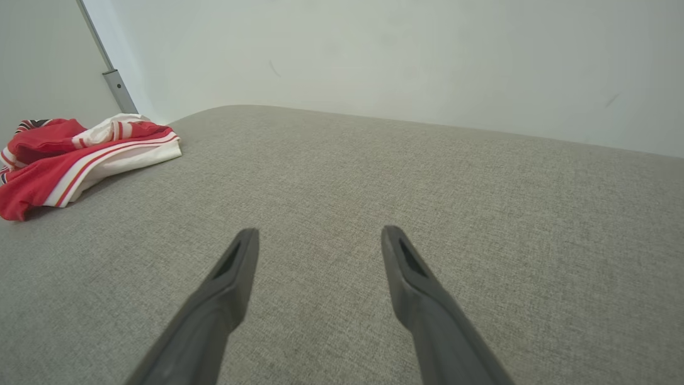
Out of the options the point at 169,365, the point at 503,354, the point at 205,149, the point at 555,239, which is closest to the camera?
the point at 169,365

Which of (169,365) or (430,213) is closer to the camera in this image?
(169,365)

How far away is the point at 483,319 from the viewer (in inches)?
5.54

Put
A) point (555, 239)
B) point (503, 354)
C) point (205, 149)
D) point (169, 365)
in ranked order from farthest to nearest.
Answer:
point (205, 149), point (555, 239), point (503, 354), point (169, 365)

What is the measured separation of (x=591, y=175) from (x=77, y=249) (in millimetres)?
377

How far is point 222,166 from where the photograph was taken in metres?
0.276

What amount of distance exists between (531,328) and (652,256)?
8.6cm

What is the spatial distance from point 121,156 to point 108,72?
71.6 cm

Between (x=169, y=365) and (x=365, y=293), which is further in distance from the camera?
(x=365, y=293)

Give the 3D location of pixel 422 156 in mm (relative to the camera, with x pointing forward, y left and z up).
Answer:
(250, -64, 28)

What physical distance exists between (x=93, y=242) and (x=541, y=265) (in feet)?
0.979

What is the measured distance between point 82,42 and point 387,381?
1007mm

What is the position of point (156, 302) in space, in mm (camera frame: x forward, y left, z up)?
(175, 109, -65)

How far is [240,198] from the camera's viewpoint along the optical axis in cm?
23.4

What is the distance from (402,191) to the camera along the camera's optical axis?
0.217m

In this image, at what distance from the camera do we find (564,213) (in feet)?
0.616

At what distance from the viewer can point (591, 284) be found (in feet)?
0.487

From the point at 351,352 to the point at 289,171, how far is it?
0.501 ft

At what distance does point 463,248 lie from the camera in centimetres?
17.3

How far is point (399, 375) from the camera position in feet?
0.424

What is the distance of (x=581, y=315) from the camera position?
0.450ft

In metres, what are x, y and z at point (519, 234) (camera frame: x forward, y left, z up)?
(0.177, -0.100, -0.024)

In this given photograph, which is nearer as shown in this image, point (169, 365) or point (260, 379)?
point (169, 365)
